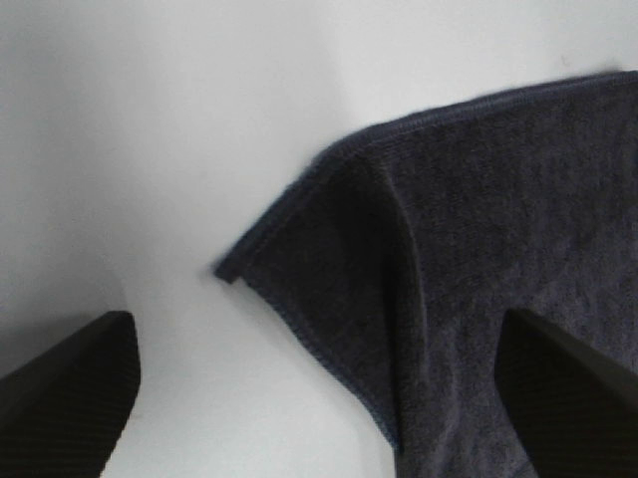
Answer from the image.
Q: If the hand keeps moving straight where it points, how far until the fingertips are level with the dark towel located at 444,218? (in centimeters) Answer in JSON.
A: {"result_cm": 6.6}
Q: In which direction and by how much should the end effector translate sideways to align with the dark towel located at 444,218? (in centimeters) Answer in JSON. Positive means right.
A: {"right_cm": 4.7}
